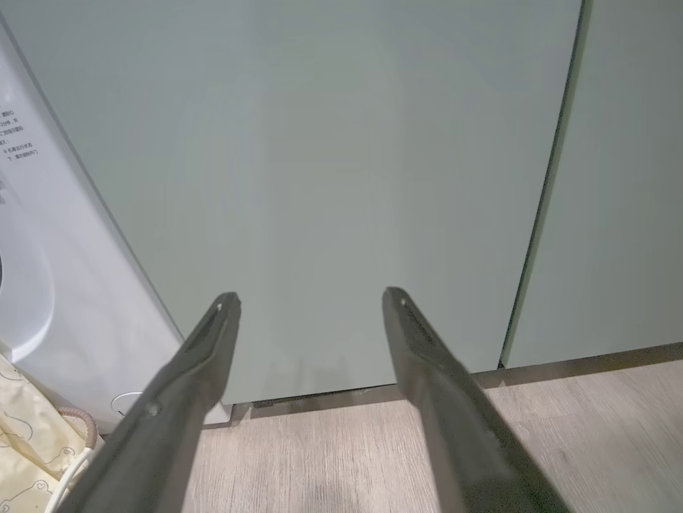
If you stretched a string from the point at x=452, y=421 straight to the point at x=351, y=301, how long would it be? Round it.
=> ~0.35 m.
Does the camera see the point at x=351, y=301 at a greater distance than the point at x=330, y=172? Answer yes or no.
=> Yes.
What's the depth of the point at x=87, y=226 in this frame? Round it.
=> ~0.31 m.
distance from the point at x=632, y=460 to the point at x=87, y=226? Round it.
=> ~0.75 m.
